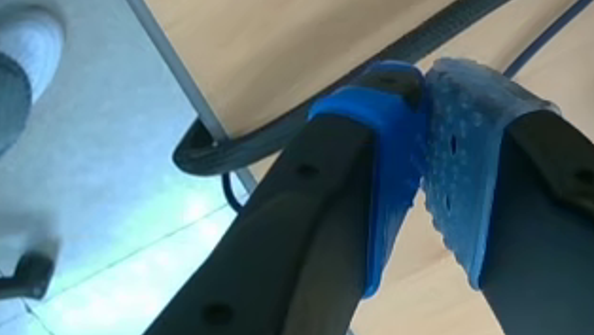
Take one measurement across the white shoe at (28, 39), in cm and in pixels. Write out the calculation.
True span ≈ 10.1 cm
Edge pixels: (8, 15), (54, 70)
Apparent span = √((54 − 8)² + (70 − 15)²) = 72 px
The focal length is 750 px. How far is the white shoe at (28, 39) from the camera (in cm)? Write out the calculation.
Distance from the camera = focal length × true span ÷ apparent span = 750 × 10.1 ÷ 72 = 105.2 cm
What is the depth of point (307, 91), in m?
0.385
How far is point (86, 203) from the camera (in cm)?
115.5
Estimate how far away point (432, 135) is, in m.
0.127
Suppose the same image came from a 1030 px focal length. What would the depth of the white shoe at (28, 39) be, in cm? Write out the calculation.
Distance from the camera = focal length × true span ÷ apparent span = 1030 × 10.1 ÷ 72 = 144.5 cm
